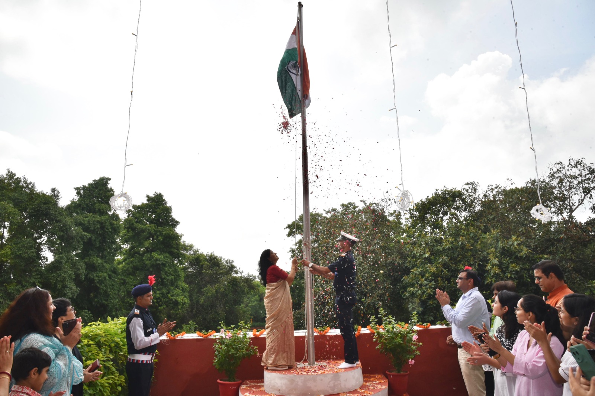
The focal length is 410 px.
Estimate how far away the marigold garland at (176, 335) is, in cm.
534.0
